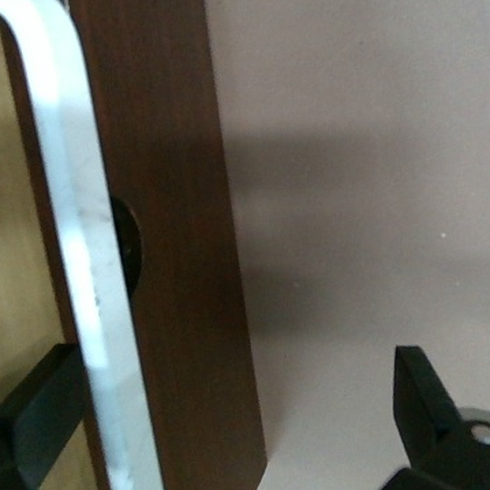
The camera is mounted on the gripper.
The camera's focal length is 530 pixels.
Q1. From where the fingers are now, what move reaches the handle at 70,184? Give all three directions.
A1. Left 3.6 centimetres; up 6.3 centimetres; back 3.7 centimetres

